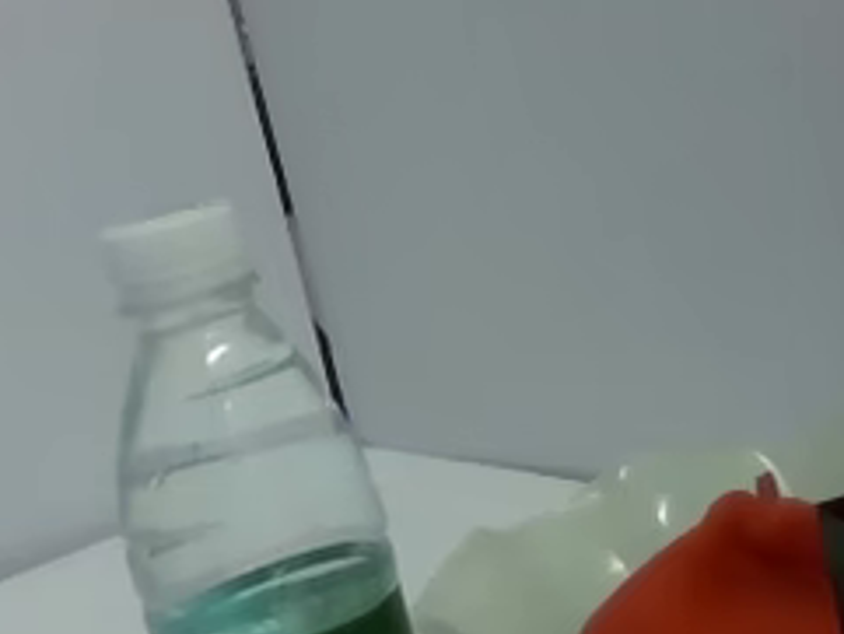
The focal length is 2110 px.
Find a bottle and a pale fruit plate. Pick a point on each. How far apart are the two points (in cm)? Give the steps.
Bottle: pixel (295, 614), depth: about 47.3 cm
Pale fruit plate: pixel (506, 614), depth: about 57.5 cm
Gap across the image: about 5.6 cm
Depth gap = 57.5 - 47.3 = 10.2 cm
Distance = sqrt(gap across the image^2 + depth gap^2) = sqrt(5.6^2 + 10.2^2) = 11.6 cm
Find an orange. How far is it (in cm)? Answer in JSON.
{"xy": [716, 614], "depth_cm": 48.8}
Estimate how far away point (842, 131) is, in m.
0.66
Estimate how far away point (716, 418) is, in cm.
75.5
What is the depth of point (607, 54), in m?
0.74
